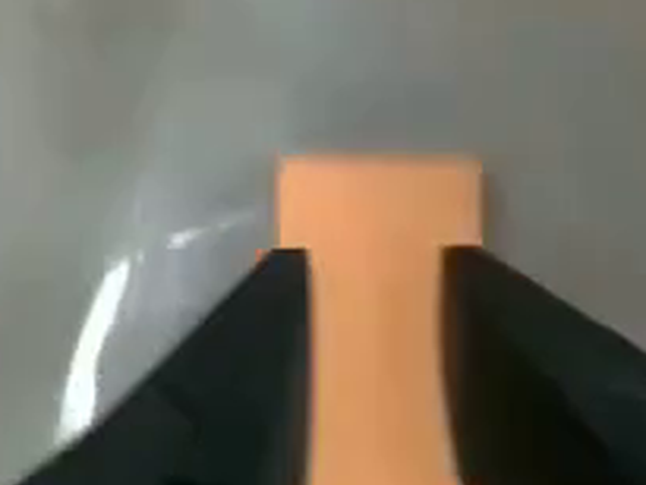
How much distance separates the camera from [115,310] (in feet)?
0.560

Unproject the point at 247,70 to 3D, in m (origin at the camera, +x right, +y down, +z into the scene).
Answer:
(-0.012, -0.028, 0.164)

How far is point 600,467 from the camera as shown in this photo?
0.070 m

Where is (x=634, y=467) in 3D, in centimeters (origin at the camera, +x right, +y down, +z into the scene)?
(1.9, 1.4, 6.6)

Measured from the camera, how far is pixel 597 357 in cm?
8.2

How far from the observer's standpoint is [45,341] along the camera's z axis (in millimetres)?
168

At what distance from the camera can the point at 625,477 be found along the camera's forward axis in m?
0.066

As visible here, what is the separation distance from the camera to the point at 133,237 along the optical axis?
171 millimetres

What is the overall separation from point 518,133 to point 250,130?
42mm

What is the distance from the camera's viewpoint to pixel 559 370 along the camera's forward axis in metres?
0.080

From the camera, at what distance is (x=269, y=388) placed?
0.076 meters

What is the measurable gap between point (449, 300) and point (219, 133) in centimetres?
7.4
